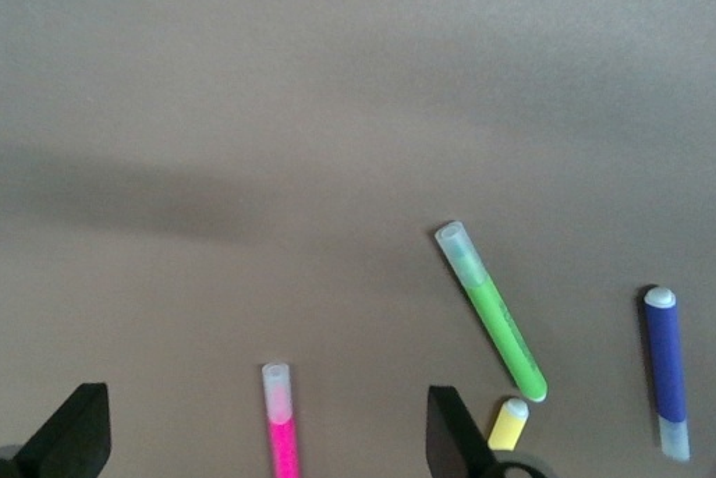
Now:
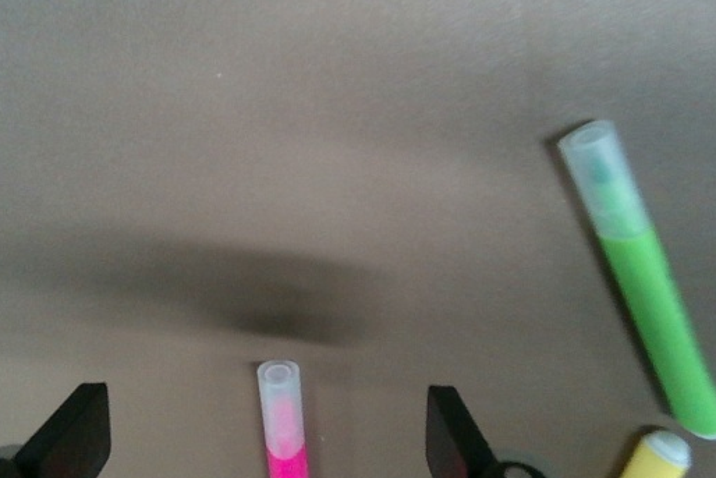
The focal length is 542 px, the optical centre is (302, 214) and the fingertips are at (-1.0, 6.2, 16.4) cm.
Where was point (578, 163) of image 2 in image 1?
[446, 247]
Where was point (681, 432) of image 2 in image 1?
[523, 398]
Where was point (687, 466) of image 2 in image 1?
[526, 418]
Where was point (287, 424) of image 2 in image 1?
[281, 401]
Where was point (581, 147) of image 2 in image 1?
[447, 238]
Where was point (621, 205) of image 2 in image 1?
[471, 268]
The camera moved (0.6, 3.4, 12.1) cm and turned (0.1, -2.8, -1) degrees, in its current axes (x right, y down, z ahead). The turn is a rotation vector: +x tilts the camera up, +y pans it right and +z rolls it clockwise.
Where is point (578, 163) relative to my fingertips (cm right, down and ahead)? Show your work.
Same point in image 1: (446, 247)
Lens distortion: small
Corrected for the turn = (446, 247) rotated by (-0.1, 2.8, 1) degrees = (474, 251)
Shift in x = 474 - 578 = -104 px
Pixels from centre = 474 - 302 = 172 px
Depth = (focal length × move right - pixels from centre × move ahead) / shift = (542 × 0.6 - 172 × 12.1) / (-104) = (325.2 - 2081.2) / (-104) = -1756 / (-104) = 16.9 cm
Right of the camera = (x - centre x) × depth / focal length = (578 - 302) × 16.9 / 542 = 8.6 cm
Down from the camera = (y - centre y) × depth / focal length = (163 - 214) × 16.9 / 542 = -1.6 cm
Offset = (right, down, depth) - fingertips = (8.6, -1.6, 16.9) - (-1.0, 6.2, 16.4) = (9.6, -7.8, 0.5) cm
Between the fingers? no
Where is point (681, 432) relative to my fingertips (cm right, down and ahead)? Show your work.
Same point in image 1: (523, 398)
Lens distortion: small
Corrected for the turn = (523, 398) rotated by (-0.1, 2.8, 1) degrees = (551, 407)
Shift in x = 551 - 681 = -130 px
Pixels from centre = 551 - 302 = 249 px
Depth = (focal length × move right - pixels from centre × move ahead) / shift = (542 × 0.6 - 249 × 12.1) / (-130) = (325.2 - 3012.9) / (-130) = -2687.7 / (-130) = 20.7 cm
Right of the camera ≈ 14.7 cm
Down from the camera ≈ 8.4 cm
Offset = (right, down, depth) - fingertips = (14.7, 8.4, 20.7) - (-1.0, 6.2, 16.4) = (15.7, 2.2, 4.3) cm
Between the fingers? no
